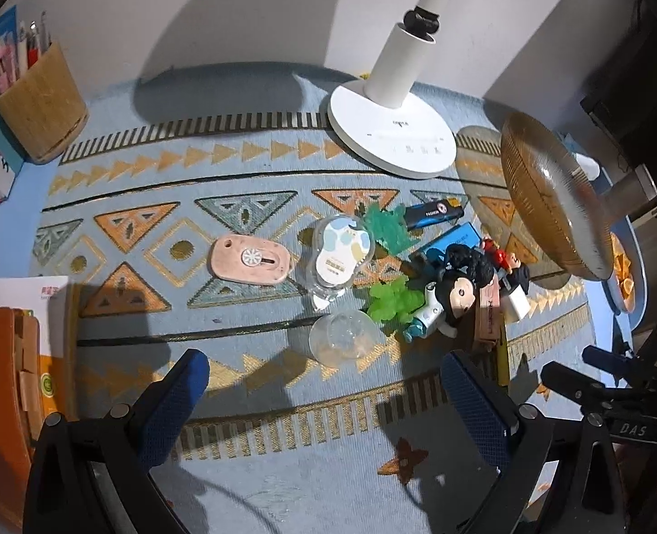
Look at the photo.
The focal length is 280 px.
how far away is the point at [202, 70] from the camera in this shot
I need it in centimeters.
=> The camera is 25 cm from the point at [202, 70].
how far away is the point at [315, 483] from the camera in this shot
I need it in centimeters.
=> The camera is 15 cm from the point at [315, 483].
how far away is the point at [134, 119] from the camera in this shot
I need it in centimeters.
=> The camera is 22 cm from the point at [134, 119].
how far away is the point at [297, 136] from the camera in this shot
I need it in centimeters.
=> The camera is 26 cm from the point at [297, 136].
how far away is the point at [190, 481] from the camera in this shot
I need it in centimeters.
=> The camera is 13 cm from the point at [190, 481].
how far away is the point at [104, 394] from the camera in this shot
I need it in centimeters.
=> The camera is 14 cm from the point at [104, 394].
